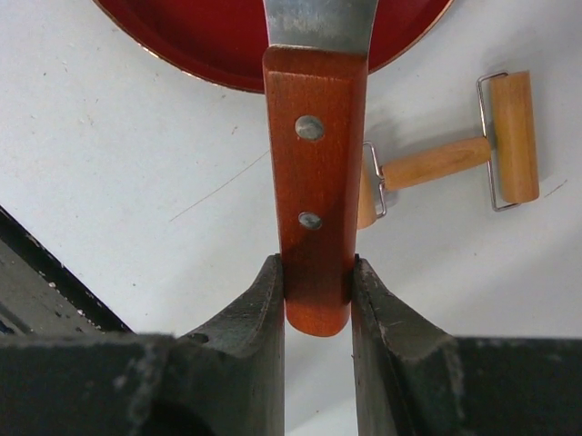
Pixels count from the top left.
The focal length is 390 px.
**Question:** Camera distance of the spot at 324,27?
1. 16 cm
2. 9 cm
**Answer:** 2. 9 cm

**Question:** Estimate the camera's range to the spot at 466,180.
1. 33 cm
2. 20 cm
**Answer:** 1. 33 cm

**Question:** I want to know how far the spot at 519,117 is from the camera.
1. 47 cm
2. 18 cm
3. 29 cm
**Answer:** 3. 29 cm

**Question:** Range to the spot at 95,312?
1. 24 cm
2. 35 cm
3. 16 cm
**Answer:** 2. 35 cm

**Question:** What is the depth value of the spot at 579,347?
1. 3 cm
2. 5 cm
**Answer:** 1. 3 cm

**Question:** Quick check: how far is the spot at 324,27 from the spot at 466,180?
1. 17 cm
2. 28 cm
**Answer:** 2. 28 cm

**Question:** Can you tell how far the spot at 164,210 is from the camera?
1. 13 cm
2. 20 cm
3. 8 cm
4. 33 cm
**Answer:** 4. 33 cm

